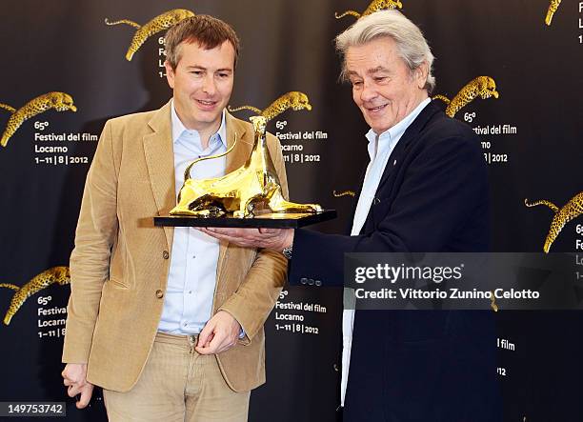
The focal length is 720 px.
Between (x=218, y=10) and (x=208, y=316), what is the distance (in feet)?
6.02

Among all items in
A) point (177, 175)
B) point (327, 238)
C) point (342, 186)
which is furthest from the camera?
point (342, 186)

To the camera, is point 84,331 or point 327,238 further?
point 84,331

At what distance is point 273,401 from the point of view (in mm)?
3514

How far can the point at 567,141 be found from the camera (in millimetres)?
2801

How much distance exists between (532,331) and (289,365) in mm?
1166

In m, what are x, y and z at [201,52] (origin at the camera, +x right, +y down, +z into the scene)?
(-0.25, -0.44, 2.01)

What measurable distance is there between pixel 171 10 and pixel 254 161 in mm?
1821

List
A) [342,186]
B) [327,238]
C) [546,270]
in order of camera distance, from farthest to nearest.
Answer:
[342,186], [546,270], [327,238]

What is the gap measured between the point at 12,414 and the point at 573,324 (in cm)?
254

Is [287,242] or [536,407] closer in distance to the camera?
[287,242]

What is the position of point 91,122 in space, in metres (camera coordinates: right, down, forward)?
(-0.94, -0.42, 3.41)

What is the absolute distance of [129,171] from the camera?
2.06m

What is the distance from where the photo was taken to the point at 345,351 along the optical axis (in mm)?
1893

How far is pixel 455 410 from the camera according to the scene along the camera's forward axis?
5.65ft

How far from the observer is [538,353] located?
9.50 feet

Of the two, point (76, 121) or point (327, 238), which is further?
point (76, 121)

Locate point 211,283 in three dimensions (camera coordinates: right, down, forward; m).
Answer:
(-0.23, 0.21, 2.06)

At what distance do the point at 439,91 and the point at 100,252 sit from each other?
1.72 m

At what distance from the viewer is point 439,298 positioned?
1.73 m

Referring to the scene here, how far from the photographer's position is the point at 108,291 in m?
2.07

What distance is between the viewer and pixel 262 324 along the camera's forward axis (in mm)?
2145

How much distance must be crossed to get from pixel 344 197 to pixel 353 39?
1555mm
